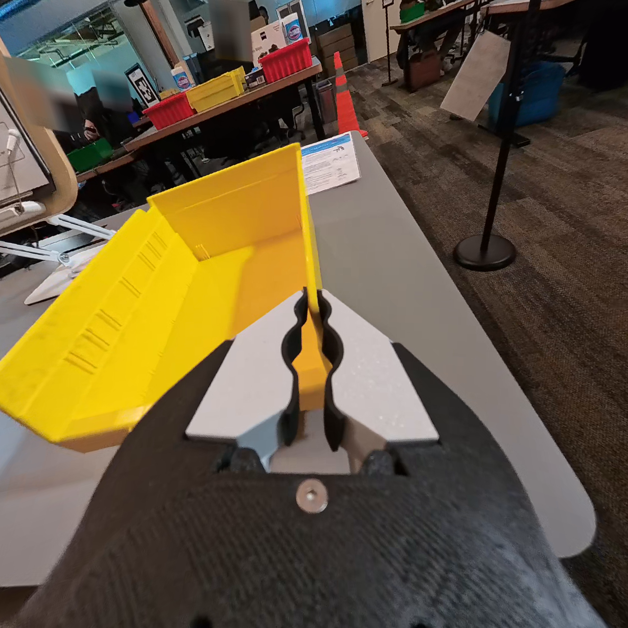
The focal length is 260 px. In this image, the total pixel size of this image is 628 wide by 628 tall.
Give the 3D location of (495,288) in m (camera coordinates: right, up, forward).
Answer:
(0.739, 0.104, 1.076)

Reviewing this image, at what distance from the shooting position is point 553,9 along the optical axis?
1394mm

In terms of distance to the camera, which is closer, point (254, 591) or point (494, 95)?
point (254, 591)

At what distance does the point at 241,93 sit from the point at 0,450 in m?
1.929

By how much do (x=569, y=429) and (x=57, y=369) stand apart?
1058 millimetres

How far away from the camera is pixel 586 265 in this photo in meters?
1.023

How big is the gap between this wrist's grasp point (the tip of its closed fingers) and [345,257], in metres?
0.169

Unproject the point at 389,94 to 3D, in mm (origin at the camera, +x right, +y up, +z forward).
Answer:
(1043, 3046, 3659)

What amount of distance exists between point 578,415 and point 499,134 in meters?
2.027

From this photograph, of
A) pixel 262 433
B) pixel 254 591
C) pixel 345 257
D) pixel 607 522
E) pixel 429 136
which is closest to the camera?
pixel 254 591

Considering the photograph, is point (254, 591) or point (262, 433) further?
point (262, 433)

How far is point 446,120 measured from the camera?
2422 millimetres

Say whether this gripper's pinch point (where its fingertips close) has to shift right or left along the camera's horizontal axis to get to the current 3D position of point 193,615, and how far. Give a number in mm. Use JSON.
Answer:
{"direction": "left", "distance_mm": 17}

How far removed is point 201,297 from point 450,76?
15.197 feet

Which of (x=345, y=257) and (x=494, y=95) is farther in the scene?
(x=494, y=95)

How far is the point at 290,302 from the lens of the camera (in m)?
0.118

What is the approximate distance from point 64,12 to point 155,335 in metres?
7.465

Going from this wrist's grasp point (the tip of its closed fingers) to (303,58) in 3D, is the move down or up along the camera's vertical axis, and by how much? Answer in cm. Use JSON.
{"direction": "up", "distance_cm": 130.7}

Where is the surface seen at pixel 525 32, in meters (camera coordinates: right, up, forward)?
(0.569, 0.758, 0.710)

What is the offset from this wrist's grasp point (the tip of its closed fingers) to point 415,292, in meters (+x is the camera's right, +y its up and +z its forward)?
(0.094, 0.005, 0.090)

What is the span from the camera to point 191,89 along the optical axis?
4.808 feet

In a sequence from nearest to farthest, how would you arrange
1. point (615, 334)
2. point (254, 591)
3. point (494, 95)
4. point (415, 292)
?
point (254, 591) → point (415, 292) → point (615, 334) → point (494, 95)

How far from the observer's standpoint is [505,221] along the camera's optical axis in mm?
1316

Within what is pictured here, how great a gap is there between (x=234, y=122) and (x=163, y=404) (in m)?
2.055

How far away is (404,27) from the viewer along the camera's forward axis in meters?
2.960

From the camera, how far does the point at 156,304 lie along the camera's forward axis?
0.293 m

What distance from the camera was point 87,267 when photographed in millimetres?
237
